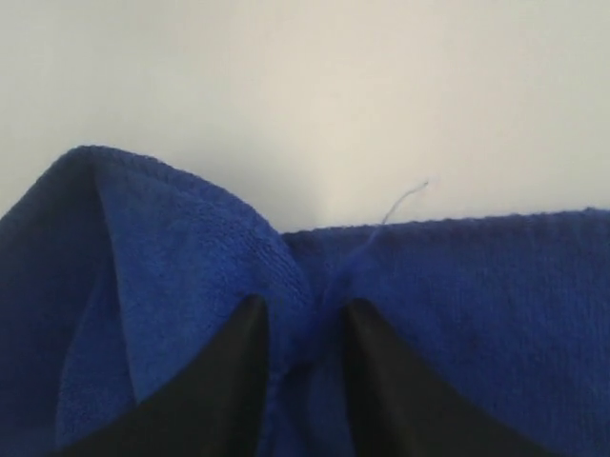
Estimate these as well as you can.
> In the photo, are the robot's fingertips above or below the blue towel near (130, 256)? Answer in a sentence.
The robot's fingertips appear below the blue towel near (130, 256) in the photo.
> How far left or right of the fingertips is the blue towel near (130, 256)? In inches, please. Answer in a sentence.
The horizontal offset in the image from the tool tip to the blue towel near (130, 256) is 2.0 in to the left.
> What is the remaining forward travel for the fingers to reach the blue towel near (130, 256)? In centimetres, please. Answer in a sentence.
Projected onto the approach axis, the distance from the fingertips to the blue towel near (130, 256) comes to 2.8 cm.
